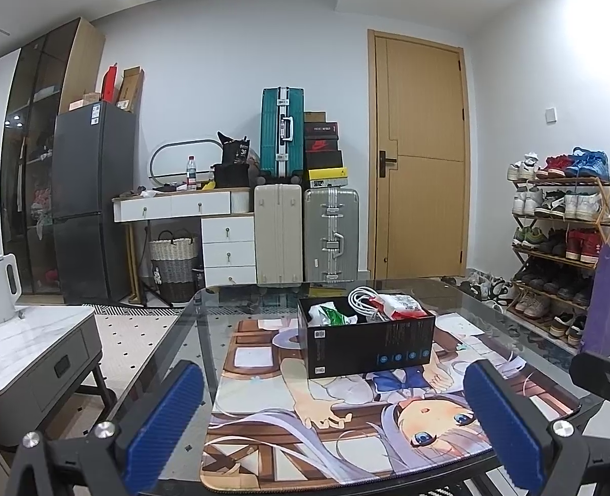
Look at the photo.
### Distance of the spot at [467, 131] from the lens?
~2.38 metres.

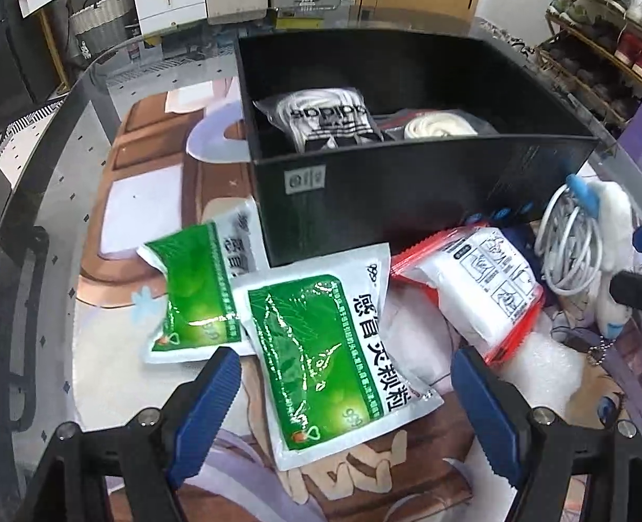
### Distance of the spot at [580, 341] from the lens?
~0.13 metres.

